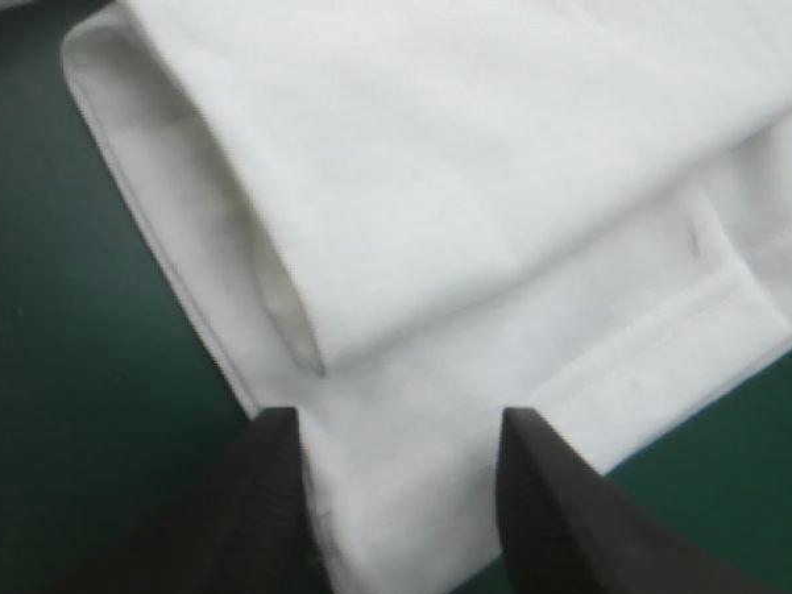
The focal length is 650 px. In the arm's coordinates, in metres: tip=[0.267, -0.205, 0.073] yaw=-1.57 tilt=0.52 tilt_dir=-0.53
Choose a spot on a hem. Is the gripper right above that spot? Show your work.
Hem: at (403, 528)
Where the gripper would land: (396, 448)
Error right in the image ≈ 0.000 m
Error up in the image ≈ -0.015 m
Image right, in the arm's axes = (cos(yaw), sin(yaw)) = (cos(-1.57), sin(-1.57)) = (0.001, -1.000)
Image up, in the arm's axes = (-sin(yaw), cos(yaw)) = (1.000, 0.001)
Move = error right · image right + error up · image up = 0.000 · (0.001, -1.000) + (-0.015) · (1.000, 0.001) = (-0.015, 0.000) m
New position = tip + move = (0.267, -0.205) + (-0.015, 0.000) = (0.252, -0.205) m
Distance to move = √((-0.015)² + 0.000²) = 0.015 m
Lined up (within 0.02 m)? 0.015 < 0.02, so yes
